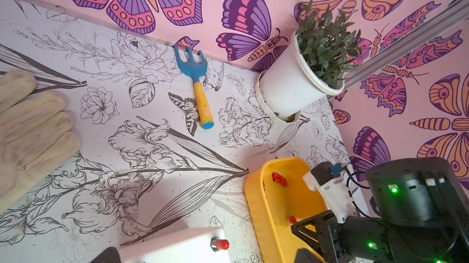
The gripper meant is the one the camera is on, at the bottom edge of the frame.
### Please report the distance between the lens and the yellow tray at (274, 201).
40.3 cm.

### How far ahead along the tool axis is the pale glove at (18, 140) from the TCP?
15.0 cm.

### How far must the arm move sideways so the gripper is aligned with the pale glove at (18, 140)?
Left 24.1 cm.

### how far sideways is the yellow tray at (274, 201) from the tool tip
Right 14.9 cm.

